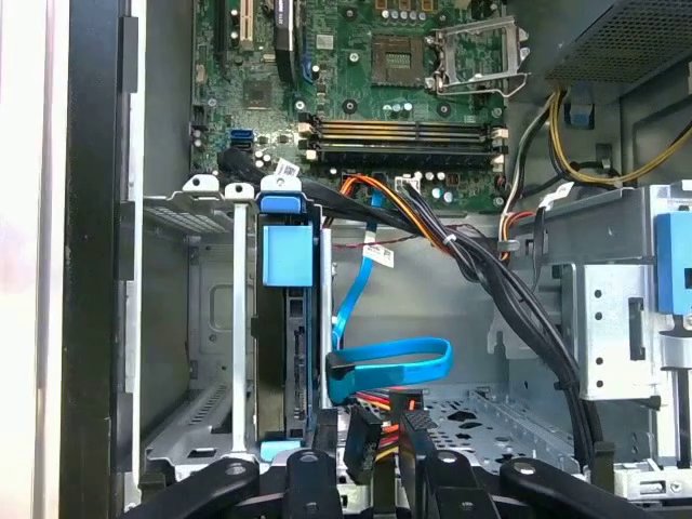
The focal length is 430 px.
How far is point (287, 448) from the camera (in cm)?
18.0
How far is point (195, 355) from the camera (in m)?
0.329
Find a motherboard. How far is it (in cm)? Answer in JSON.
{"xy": [320, 85], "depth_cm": 33.0}
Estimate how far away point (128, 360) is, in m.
0.169
